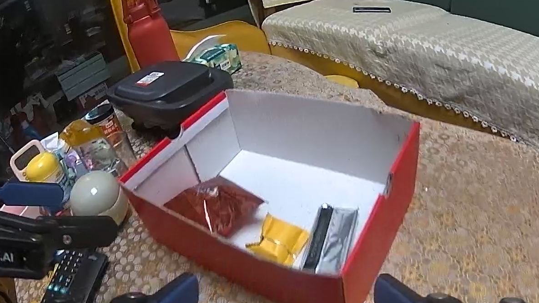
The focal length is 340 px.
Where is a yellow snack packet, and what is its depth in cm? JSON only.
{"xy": [283, 239], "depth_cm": 36.8}
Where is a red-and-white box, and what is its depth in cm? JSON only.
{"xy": [300, 153], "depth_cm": 47.2}
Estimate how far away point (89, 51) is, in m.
1.834
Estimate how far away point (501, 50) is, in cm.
83.0
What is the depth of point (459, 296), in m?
0.302
